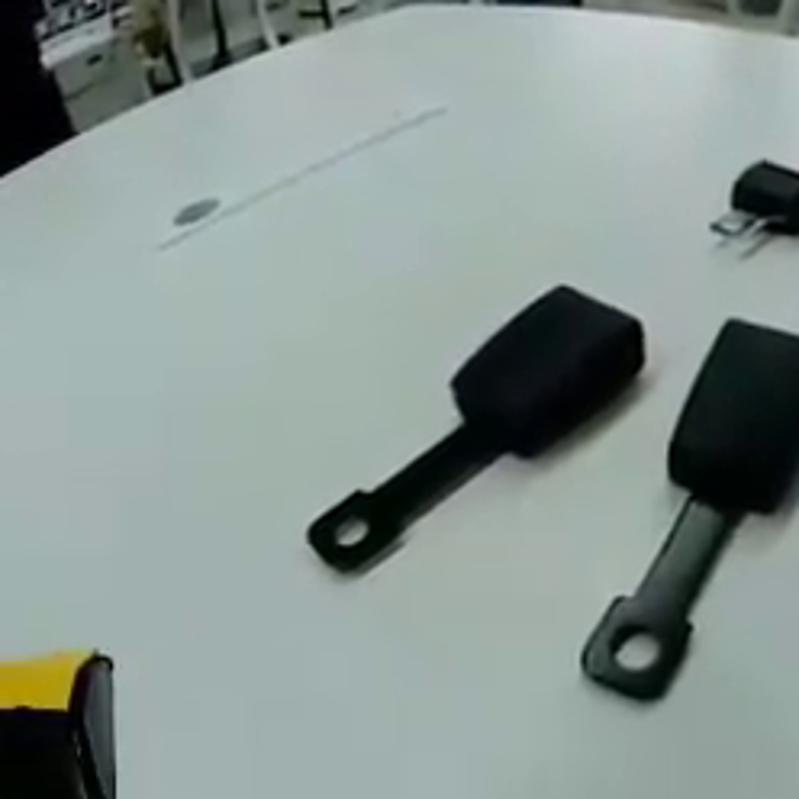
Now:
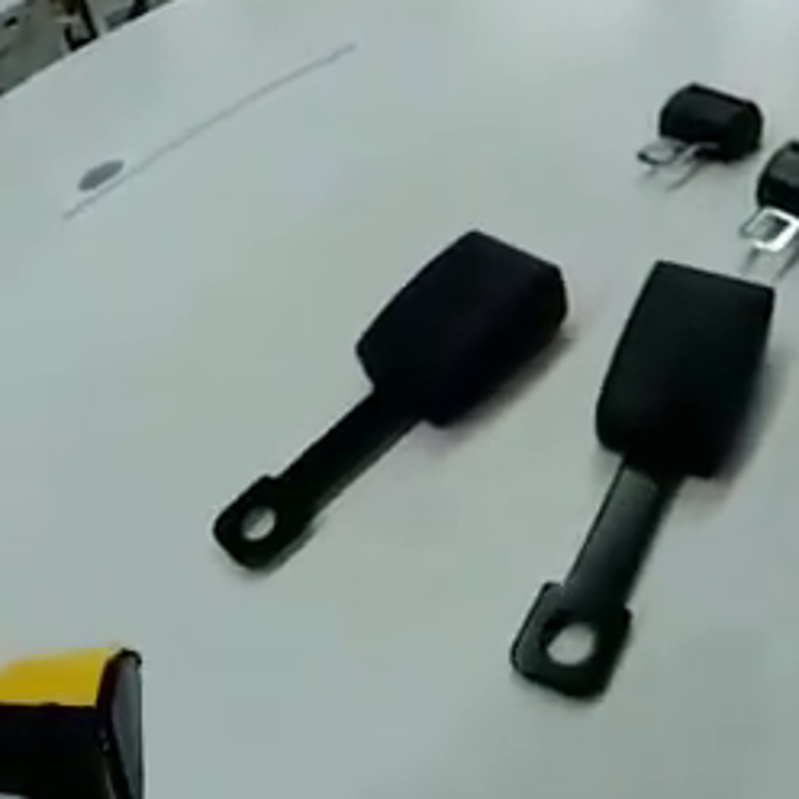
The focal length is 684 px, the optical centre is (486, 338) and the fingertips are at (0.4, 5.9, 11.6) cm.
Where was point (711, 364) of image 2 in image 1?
[774, 412]
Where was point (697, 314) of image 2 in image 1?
[763, 367]
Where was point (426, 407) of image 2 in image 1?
[512, 440]
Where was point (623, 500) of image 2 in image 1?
[689, 529]
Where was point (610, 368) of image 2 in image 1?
[682, 412]
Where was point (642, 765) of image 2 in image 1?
[697, 768]
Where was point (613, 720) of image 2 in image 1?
[672, 723]
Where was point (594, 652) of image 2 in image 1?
[658, 660]
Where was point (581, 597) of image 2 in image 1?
[648, 611]
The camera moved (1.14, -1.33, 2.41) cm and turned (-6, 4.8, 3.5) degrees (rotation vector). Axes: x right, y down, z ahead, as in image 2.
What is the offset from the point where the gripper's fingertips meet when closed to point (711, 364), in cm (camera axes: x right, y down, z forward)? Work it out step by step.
Match in image 1: (774, 412)
Lens distortion: noticeable, but triangulation still works here
Corrected for the turn = (774, 412) rotated by (6, -4.8, -3.5) degrees = (709, 324)
Shift in y = 324 − 364 = -40 px
Pixels from centre = 324 − 338 = -14 px
Depth = (focal length × move down − pixels from centre × move ahead) ÷ shift = (684 × (-1.33) − (-14) × 2.41) ÷ (-40) = (-909.72 − (-33.74)) ÷ (-40) = -875.98 ÷ (-40) = 21.9 cm
Right of the camera ≈ 7.5 cm
Down from the camera ≈ 0.9 cm
Offset = (right, down, depth) − fingertips = (7.5, 0.9, 21.9) − (0.4, 5.9, 11.6) = (7.1, -5.0, 10.3) cm
Would the fingertips close on that exact spot? no
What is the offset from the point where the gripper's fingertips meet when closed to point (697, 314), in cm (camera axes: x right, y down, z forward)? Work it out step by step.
Match in image 1: (763, 367)
Lens distortion: noticeable, but triangulation still works here
Corrected for the turn = (763, 367) rotated by (6, -4.8, -3.5) degrees = (698, 281)
Shift in y = 281 − 314 = -33 px
Pixels from centre = 281 − 338 = -57 px
Depth = (focal length × move down − pixels from centre × move ahead) ÷ shift = (684 × (-1.33) − (-57) × 2.41) ÷ (-33) = (-909.72 − (-137.37)) ÷ (-33) = -772.35 ÷ (-33) = 23.4 cm
Right of the camera ≈ 7.5 cm
Down from the camera ≈ -0.9 cm
Offset = (right, down, depth) − fingertips = (7.5, -0.9, 23.4) − (0.4, 5.9, 11.6) = (7.1, -6.8, 11.8) cm
Would the fingertips close on that exact spot? no
